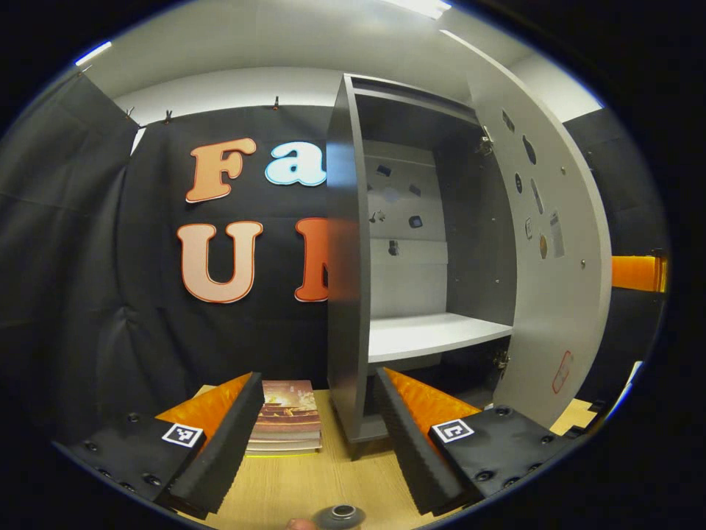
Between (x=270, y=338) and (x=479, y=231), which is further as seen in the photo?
(x=270, y=338)

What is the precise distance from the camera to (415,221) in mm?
689

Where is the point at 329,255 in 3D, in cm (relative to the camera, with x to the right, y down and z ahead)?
(-6.3, -2.8, 62.4)

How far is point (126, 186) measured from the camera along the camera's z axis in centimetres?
54.1

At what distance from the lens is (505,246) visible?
1.514 ft

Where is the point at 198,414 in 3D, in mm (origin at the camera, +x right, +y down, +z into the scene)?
(-70, 83, 73)

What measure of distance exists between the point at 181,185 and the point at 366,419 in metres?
1.03

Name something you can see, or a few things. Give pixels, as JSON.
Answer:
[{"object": "grey cabinet", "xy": [346, 258]}, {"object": "bottle", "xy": [343, 515]}, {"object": "wooden table", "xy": [300, 486]}]

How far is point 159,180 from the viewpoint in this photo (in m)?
0.64

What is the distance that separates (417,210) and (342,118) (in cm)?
39.1

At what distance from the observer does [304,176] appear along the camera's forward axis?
31.57 inches

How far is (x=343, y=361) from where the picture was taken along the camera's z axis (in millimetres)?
420

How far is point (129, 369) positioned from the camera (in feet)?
1.56

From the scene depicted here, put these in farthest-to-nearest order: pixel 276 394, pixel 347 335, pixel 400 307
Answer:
pixel 400 307 → pixel 276 394 → pixel 347 335

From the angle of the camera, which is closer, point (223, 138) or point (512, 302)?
point (512, 302)

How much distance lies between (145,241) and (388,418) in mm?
948

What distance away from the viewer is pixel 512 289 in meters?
0.43

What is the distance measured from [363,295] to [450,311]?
1.548ft
